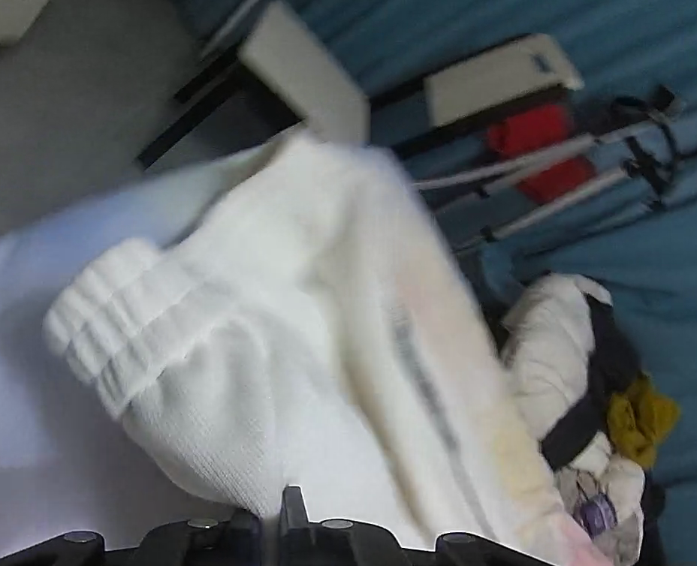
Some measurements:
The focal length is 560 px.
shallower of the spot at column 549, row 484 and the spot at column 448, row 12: spot at column 549, row 484
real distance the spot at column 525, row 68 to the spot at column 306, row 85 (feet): 1.8
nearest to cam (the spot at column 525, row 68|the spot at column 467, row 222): spot at column 525, row 68
